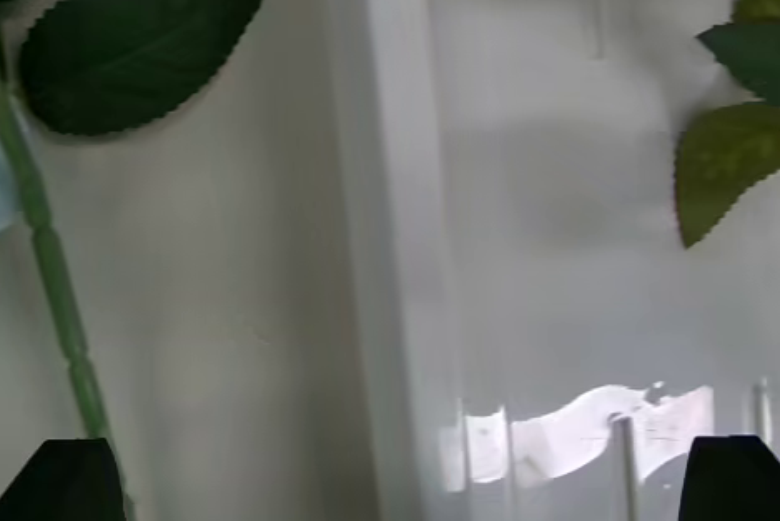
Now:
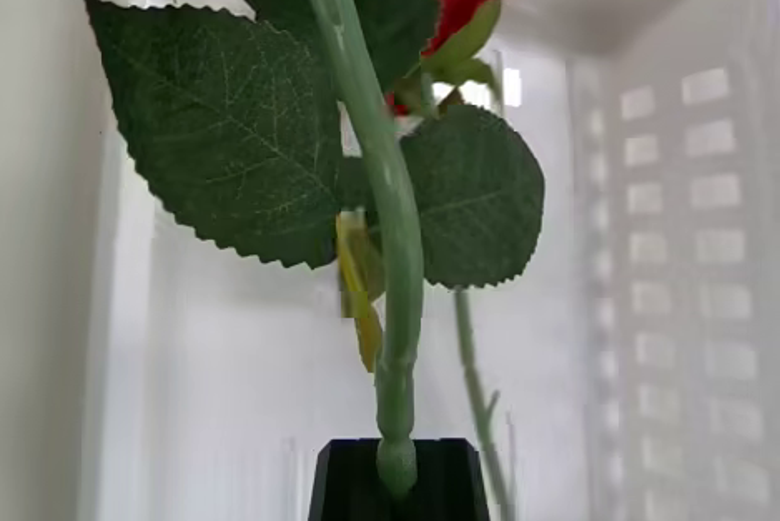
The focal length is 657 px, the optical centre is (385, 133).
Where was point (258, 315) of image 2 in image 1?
[578, 253]
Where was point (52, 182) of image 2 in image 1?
[260, 100]
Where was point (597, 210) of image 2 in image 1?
out of view
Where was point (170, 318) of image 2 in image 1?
[460, 275]
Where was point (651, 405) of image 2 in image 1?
out of view
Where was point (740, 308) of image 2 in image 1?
out of view
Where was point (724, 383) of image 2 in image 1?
out of view
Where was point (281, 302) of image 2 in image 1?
[608, 229]
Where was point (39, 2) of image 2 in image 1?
out of view
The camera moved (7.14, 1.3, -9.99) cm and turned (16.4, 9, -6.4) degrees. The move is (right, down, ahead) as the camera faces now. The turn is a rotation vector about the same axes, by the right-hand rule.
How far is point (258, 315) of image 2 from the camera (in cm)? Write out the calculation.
In image 1: (578, 253)
Lens distortion: small
Corrected for the turn = (578, 253) rotated by (-16.4, -9, 6.4) degrees = (457, 474)
Disparity in x = 457 - 258 = 199 px
Pixels from centre = 457 - 385 = 72 px
Depth = (focal length × move right - pixels from centre × move ahead) / disparity = (657 × 7.14 - 72 × (-9.99)) / 199 = (4690.98 - (-719.28)) / 199 = 5410.26 / 199 = 27.2 cm
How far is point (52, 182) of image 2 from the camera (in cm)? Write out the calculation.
In image 1: (260, 100)
Lens distortion: small
Corrected for the turn = (260, 100) rotated by (-16.4, -9, 6.4) degrees = (138, 273)
Disparity in y = 273 - 182 = 91 px
Pixels from centre = 273 - 133 = 140 px
Depth = (focal length × move down - pixels from centre × move ahead) / disparity = (657 × 1.3 - 140 × (-9.99)) / 91 = (854.1 - (-1398.6)) / 91 = 2252.7 / 91 = 24.8 cm
